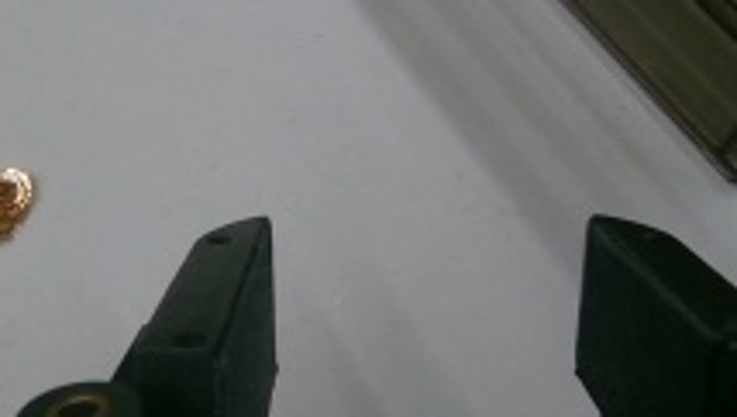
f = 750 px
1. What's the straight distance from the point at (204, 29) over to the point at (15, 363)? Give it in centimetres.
~9.9 cm.
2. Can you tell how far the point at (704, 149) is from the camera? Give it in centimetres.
~18.2 cm.
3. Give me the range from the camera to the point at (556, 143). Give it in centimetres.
~18.7 cm.
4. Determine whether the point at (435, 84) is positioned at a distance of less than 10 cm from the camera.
No.
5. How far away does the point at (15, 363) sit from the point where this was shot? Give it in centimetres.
~16.5 cm.
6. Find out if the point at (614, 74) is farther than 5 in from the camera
Yes.
